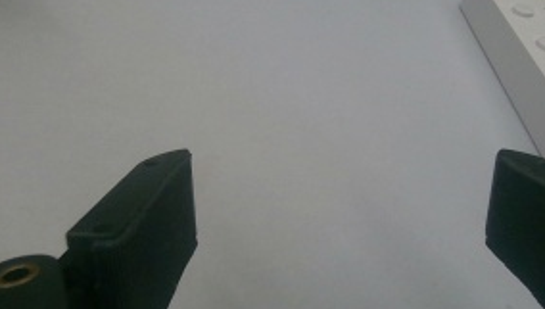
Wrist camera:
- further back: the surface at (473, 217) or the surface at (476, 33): The surface at (476, 33)
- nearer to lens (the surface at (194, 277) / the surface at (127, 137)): The surface at (194, 277)
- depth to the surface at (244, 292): 6.4 inches
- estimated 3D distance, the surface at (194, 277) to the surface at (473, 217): 5.1 inches
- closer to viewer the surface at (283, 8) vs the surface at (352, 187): The surface at (352, 187)
